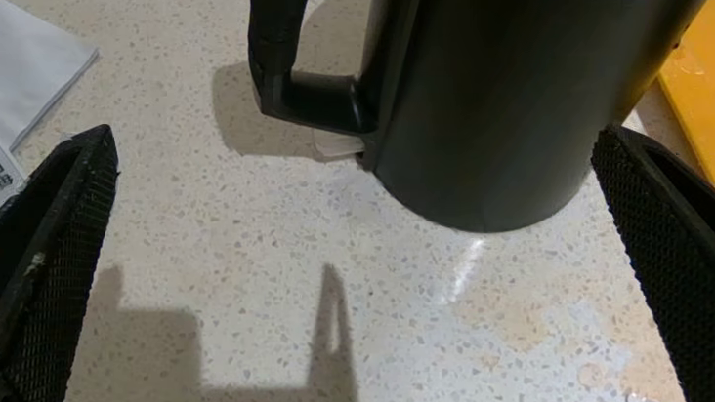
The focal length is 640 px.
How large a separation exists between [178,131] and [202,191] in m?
0.043

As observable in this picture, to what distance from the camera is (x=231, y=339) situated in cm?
31.5

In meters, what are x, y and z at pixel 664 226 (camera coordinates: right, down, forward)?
(0.045, 0.004, 0.099)

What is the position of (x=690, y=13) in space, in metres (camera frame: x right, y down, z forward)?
(0.110, -0.063, 0.218)

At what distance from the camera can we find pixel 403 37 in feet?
0.825

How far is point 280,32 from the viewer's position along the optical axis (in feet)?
0.779

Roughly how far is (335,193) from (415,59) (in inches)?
4.52

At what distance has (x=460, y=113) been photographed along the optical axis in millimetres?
263

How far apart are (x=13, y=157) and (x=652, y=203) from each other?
0.341 metres

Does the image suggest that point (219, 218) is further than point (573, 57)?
Yes

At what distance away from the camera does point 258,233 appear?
33.8cm

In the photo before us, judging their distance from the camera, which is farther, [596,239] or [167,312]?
[596,239]

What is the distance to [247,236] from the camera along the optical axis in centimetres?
33.7

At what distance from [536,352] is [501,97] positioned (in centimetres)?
14.2

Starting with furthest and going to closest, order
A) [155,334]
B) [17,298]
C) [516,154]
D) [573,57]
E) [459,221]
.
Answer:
[459,221], [155,334], [516,154], [573,57], [17,298]

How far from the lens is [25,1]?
39.1 cm

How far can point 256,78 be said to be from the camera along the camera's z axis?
0.266 metres

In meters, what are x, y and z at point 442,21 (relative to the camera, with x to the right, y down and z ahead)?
(0.030, -0.065, 0.228)

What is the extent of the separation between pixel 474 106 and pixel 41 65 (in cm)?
26.9

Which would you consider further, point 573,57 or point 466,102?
point 466,102

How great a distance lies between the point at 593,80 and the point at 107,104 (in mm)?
268

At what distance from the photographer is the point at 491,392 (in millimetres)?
314

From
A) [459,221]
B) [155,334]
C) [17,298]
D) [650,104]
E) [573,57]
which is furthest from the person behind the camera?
[650,104]
